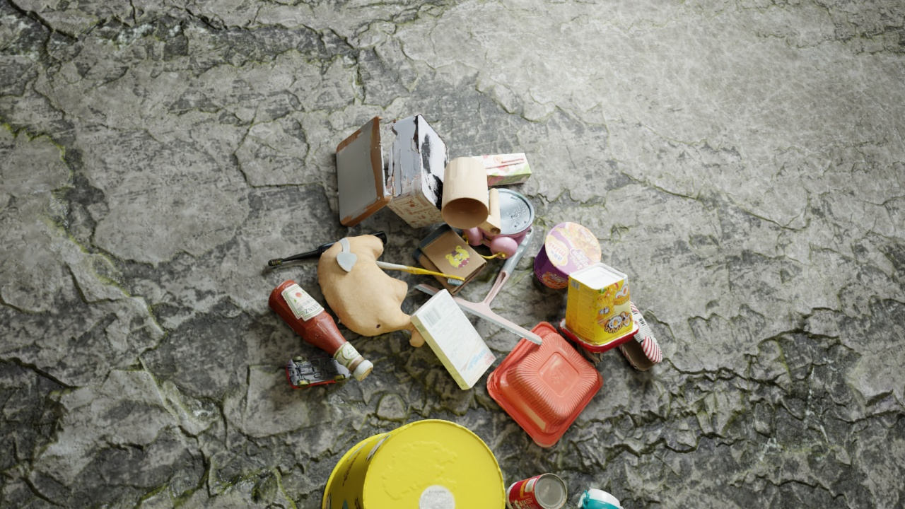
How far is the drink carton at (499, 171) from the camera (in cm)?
130.9
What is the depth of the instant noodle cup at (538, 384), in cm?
113.3
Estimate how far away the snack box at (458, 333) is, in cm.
111.5
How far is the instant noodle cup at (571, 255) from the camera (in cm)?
123.0
